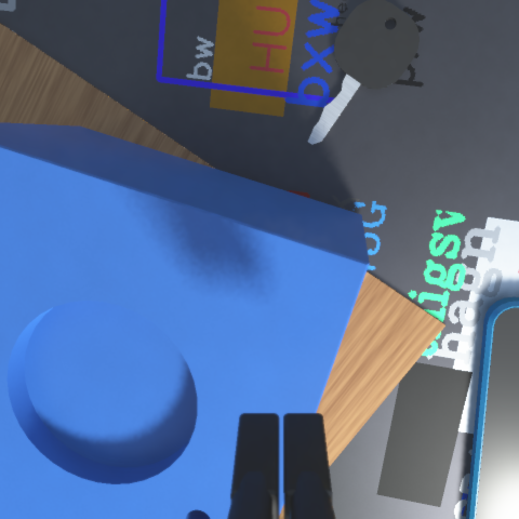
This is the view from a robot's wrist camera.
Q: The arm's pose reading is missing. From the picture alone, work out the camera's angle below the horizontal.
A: approx. 74°
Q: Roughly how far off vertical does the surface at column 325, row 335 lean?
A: approx. 90°
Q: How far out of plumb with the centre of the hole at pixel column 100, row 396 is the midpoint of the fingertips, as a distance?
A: approx. 5 centimetres
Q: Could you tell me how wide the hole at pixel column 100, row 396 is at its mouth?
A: approx. 5 centimetres
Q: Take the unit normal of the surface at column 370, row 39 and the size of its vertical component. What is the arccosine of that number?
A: approx. 0°
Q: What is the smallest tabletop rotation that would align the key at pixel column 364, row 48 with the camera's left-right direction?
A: approx. 56°
